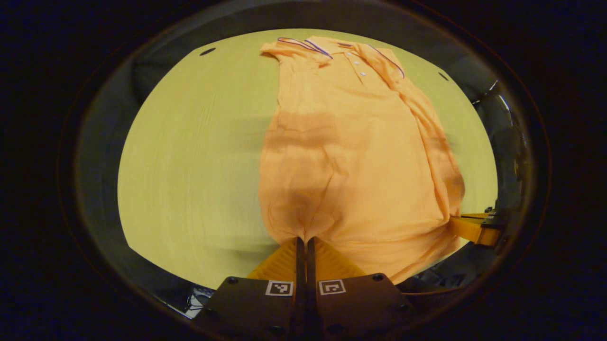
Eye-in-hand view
From this vantage point, how far off is the bench at (189,157)? No need to be exact.
Answer: Maybe 17 centimeters.
Along the viewing direction, how far away is the orange polo shirt at (350,157)? No need to be exact.
Answer: Roughly 16 centimeters from the viewpoint.
From this vantage point, how far off is the point at (286,148)? No need to be exact.
Answer: It's roughly 16 centimeters from the lens.
Distance from the point at (245,158) to the orange polo shirt at (350,157)? No need to be exact.
Answer: It comes to 12 centimeters.
Estimate the camera's range to the point at (219,260). No need to be exact.
Answer: The point at (219,260) sits about 14 centimeters away.
